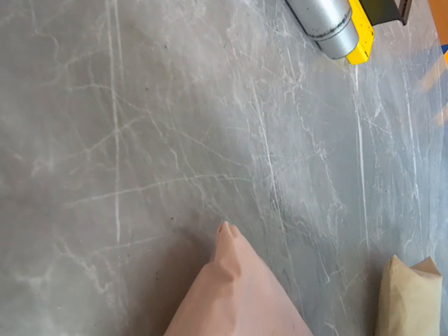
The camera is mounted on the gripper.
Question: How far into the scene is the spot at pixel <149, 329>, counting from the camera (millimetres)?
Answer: roughly 157 millimetres

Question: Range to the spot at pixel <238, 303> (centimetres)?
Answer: roughly 14.1 centimetres

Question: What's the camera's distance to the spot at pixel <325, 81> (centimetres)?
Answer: roughly 25.5 centimetres

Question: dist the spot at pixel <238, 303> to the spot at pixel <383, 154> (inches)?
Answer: roughly 9.4 inches

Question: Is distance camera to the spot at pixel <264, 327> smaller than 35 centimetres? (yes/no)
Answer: yes

